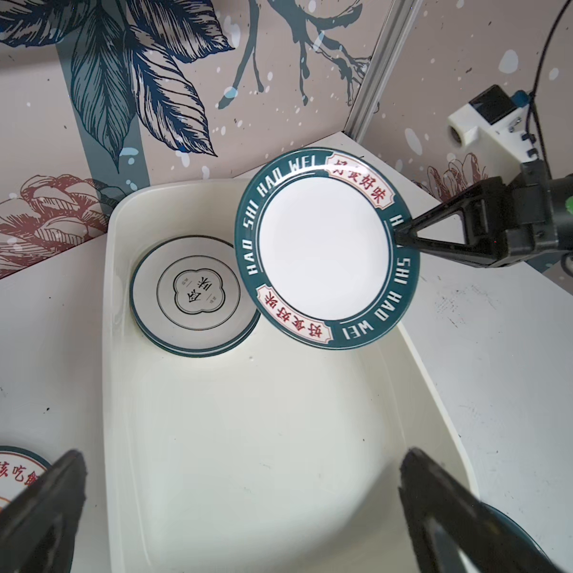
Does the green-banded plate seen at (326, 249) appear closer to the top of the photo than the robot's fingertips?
Yes
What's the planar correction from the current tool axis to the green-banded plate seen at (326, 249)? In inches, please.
Right: 3.4 in, then down: 1.1 in
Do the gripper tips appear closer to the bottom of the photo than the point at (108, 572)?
No
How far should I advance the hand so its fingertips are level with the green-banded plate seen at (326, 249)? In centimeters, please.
22.9 cm
